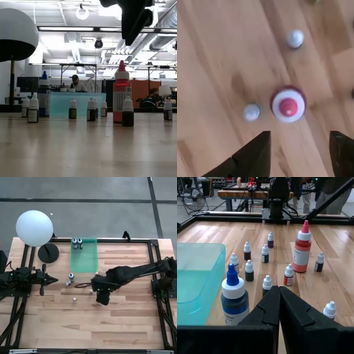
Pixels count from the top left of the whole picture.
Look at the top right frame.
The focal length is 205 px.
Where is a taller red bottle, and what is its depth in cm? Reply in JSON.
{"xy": [288, 104], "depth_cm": 16.6}
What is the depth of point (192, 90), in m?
0.268
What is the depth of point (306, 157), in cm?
28.1
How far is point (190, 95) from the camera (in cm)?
26.9
